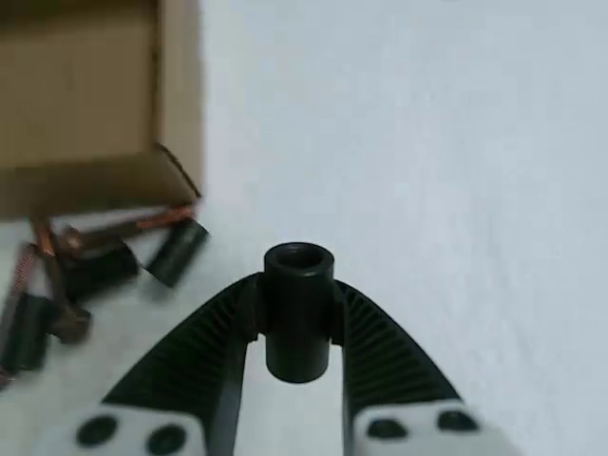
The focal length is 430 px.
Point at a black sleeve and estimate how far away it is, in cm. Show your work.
Pixel: (297, 332)
Edge pixels: (302, 242), (302, 383)
Size in pixels = 383 − 242 = 141 px
True size ≈ 4.5 cm
Depth = focal length × true size ÷ size in pixels = 430 × 4.5 ÷ 141 = 13.7 cm
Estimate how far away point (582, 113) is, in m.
0.25
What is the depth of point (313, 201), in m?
0.24
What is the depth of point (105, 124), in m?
0.28
